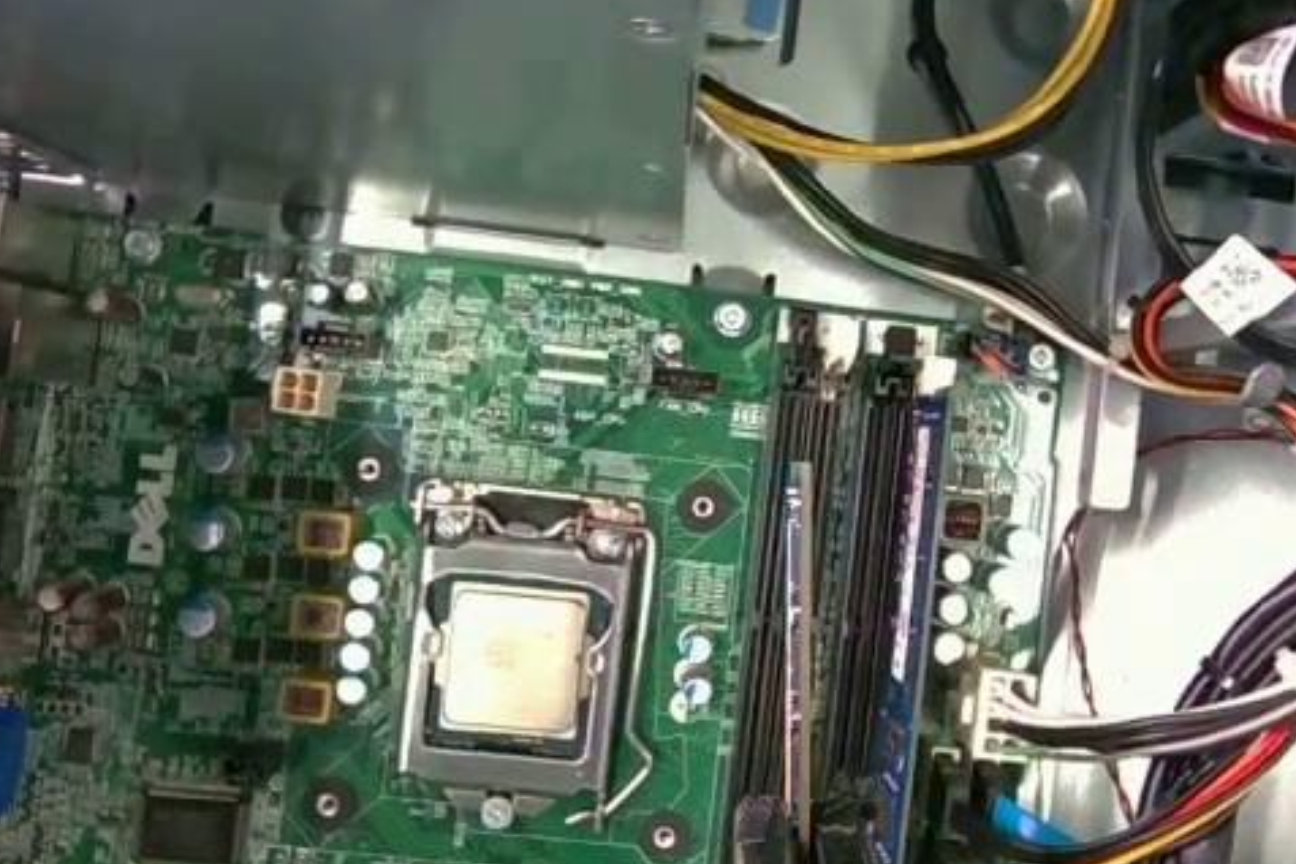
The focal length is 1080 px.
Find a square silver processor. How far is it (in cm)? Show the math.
Position in the image: (512, 639)
Edge pixels: (504, 733), (516, 586)
Size in the image = √((516 − 504)² + (733 − 586)²) = 147 px
True size ≈ 3.2 cm
Distance = focal length × true size ÷ size in the image = 1080 × 3.2 ÷ 147 = 23.5 cm
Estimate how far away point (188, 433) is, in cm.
23.9
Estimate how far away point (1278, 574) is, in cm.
27.3
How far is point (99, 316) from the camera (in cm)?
23.4
